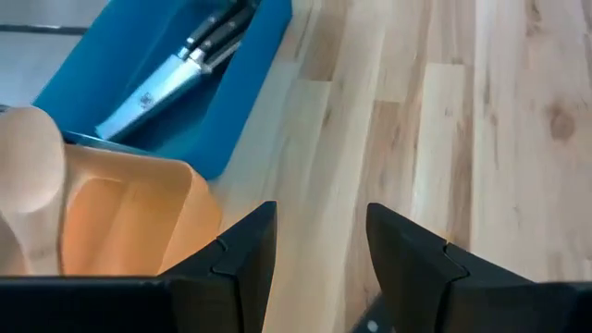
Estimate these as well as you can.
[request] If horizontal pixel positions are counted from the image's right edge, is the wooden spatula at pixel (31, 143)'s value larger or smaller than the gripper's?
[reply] larger
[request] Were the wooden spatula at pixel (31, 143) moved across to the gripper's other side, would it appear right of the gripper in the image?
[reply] yes
